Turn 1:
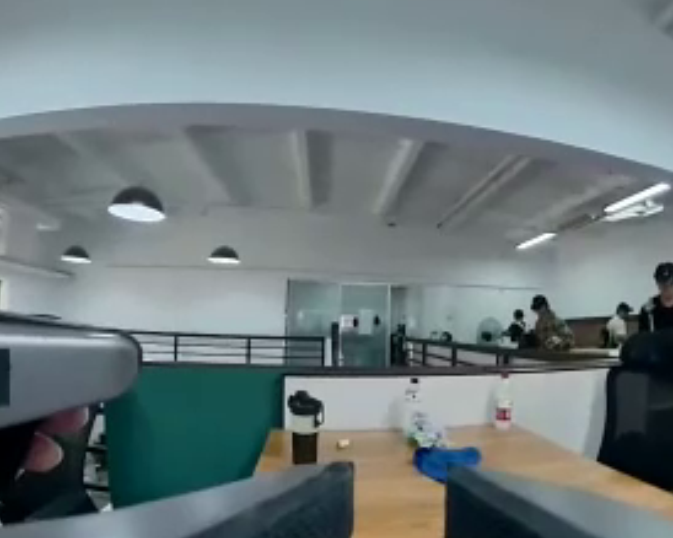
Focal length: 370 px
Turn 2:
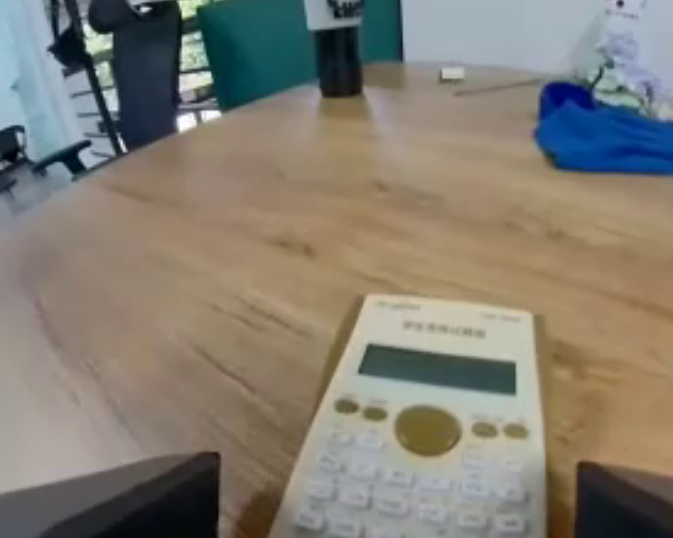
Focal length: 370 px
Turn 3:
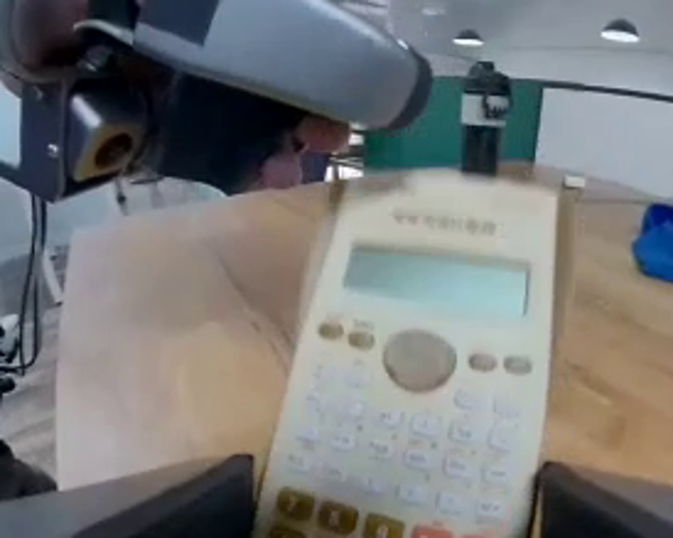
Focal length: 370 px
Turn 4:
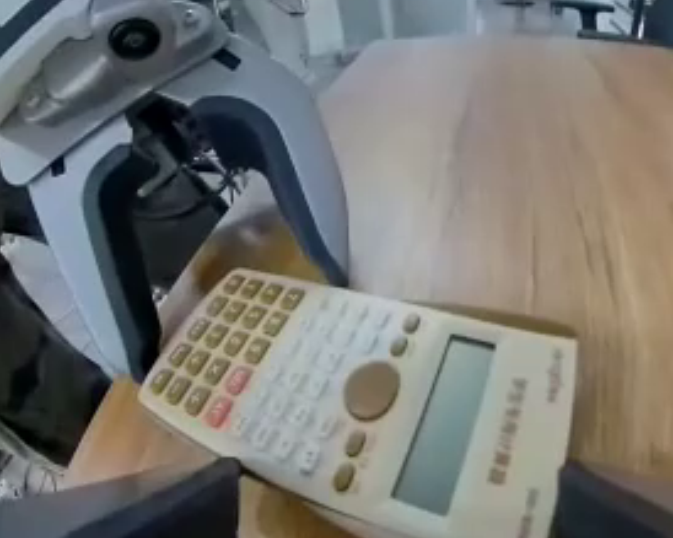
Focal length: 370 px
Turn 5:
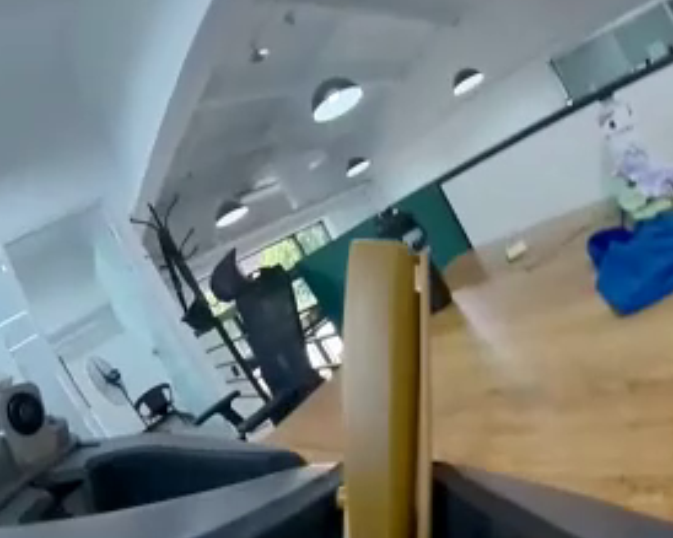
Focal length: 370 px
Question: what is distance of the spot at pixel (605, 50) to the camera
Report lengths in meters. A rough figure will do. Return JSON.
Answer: {"estimate_m": 3.8}

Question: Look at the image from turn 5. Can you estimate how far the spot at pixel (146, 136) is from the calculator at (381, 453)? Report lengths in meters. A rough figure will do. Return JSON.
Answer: {"estimate_m": 2.7}

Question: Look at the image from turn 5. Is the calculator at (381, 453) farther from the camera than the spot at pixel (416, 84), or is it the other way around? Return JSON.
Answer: {"estimate": "spot at pixel (416, 84)"}

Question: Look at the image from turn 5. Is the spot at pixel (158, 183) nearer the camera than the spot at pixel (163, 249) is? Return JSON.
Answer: {"estimate": false}

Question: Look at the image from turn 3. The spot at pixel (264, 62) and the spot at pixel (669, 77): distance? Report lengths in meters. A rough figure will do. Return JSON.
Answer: {"estimate_m": 6.1}

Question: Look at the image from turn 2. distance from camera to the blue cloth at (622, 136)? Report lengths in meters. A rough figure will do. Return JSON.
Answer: {"estimate_m": 0.3}

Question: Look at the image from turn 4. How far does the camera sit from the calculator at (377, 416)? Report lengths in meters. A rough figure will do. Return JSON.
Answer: {"estimate_m": 0.1}

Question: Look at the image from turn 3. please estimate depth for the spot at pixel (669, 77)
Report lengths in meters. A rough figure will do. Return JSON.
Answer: {"estimate_m": 3.5}

